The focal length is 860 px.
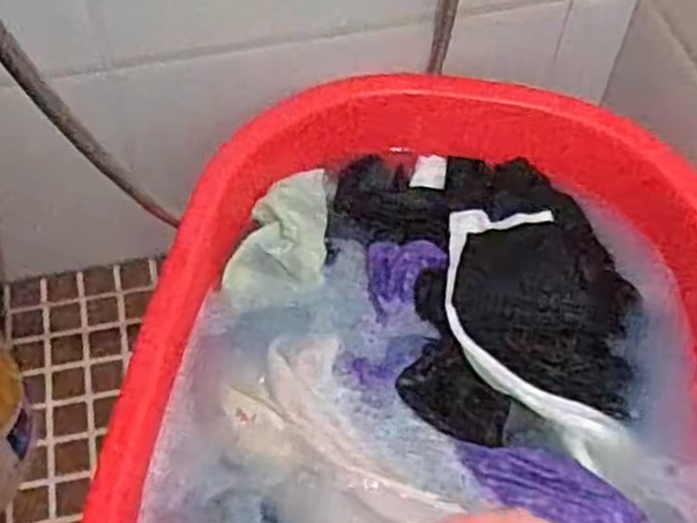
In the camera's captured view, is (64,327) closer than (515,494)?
No

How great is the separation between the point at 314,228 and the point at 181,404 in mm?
206

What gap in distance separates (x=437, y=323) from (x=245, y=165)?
22.8 centimetres

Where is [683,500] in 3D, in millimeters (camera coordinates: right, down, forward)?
(249, 179, 668)

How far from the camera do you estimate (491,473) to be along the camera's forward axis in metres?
0.668

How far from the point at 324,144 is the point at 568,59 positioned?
26.8 cm

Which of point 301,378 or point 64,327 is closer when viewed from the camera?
point 301,378

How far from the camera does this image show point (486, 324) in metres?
0.729

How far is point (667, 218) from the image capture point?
78.2 cm

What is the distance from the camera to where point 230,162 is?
0.776m

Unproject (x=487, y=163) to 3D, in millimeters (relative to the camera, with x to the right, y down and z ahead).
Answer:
(135, -98, 859)

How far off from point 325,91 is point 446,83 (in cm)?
12.1

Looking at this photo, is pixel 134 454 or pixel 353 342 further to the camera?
pixel 353 342

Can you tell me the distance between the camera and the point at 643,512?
664mm

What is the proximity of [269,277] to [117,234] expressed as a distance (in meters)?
0.278

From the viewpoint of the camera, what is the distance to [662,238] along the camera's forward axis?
0.782 m

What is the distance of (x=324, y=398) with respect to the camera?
0.714 m

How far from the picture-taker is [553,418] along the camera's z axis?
0.696 meters

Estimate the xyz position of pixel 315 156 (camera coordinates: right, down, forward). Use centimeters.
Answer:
(-3.5, -10.5, 85.3)

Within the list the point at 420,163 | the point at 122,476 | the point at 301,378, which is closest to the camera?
the point at 122,476

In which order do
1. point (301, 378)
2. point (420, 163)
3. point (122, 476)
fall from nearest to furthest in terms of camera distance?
1. point (122, 476)
2. point (301, 378)
3. point (420, 163)

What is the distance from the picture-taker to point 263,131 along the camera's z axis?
0.801 m

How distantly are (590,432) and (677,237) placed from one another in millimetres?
198
